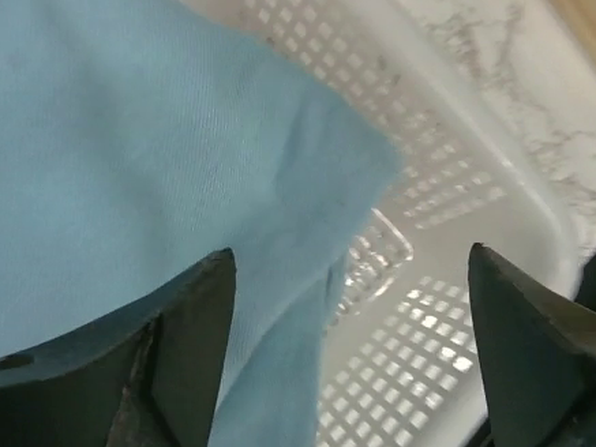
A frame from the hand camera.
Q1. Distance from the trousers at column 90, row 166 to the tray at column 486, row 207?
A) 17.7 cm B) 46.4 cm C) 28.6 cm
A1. A

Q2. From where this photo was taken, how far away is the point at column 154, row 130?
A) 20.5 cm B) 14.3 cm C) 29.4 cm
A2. A

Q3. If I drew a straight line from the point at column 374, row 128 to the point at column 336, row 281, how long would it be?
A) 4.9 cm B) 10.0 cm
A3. B

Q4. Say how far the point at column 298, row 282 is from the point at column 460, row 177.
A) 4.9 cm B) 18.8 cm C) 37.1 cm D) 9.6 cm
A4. D

